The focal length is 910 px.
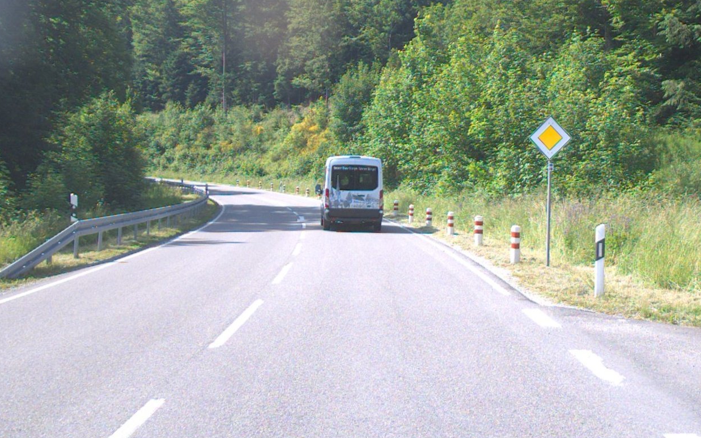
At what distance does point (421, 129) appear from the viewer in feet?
166

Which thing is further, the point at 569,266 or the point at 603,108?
the point at 603,108

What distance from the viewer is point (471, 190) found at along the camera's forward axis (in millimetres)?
40529

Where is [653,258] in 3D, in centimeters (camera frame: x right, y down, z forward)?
(501, 63, 1480)

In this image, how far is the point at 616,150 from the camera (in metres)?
27.5

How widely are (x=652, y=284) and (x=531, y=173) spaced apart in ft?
65.2

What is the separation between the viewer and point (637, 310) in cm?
1128

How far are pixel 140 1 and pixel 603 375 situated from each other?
55.1 meters

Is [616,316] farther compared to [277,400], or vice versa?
[616,316]

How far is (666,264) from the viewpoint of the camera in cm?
1420

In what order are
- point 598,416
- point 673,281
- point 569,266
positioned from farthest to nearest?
point 569,266 > point 673,281 > point 598,416

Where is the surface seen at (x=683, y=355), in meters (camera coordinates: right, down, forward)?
(3.18, 1.25, 8.55)

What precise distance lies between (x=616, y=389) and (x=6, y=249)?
16.1 m

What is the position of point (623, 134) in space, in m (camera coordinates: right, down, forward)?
(8.61, -2.53, 28.27)

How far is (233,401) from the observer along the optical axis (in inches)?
268

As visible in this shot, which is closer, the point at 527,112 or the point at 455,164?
the point at 527,112

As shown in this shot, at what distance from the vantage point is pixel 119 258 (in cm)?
2013

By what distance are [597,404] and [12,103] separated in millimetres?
43005

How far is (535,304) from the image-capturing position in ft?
38.8

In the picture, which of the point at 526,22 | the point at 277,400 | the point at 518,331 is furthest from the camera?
the point at 526,22

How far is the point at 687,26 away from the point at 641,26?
4533mm

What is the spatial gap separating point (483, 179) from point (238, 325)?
96.3 feet

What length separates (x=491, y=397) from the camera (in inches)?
268
